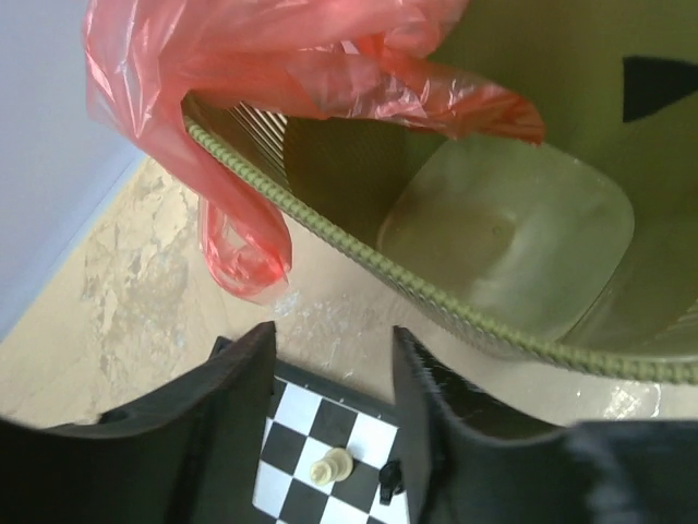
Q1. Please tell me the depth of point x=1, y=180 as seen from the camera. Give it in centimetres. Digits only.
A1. 46

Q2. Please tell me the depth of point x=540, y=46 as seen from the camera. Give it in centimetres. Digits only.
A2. 31

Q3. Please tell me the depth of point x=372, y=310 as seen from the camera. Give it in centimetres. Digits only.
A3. 41

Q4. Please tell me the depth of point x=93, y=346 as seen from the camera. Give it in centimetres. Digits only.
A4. 48

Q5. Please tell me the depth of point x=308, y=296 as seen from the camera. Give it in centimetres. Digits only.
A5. 43

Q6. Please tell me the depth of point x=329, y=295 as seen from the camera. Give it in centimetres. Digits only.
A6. 42

